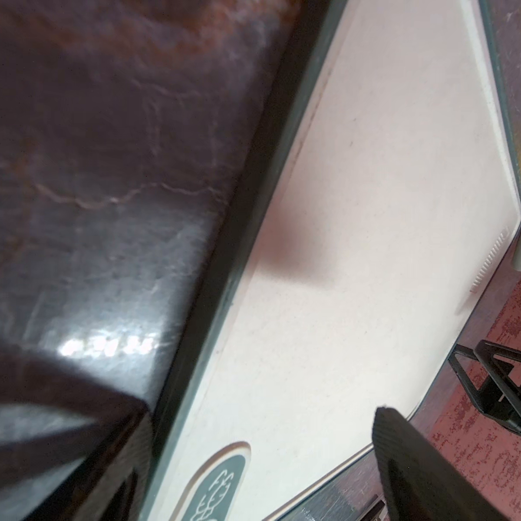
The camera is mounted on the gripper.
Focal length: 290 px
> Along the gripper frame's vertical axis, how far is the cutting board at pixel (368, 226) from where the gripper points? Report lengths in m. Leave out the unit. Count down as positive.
-0.044
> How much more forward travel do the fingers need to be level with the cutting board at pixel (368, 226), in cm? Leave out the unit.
5.2
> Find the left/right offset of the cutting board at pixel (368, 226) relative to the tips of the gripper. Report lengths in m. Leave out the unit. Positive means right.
0.044
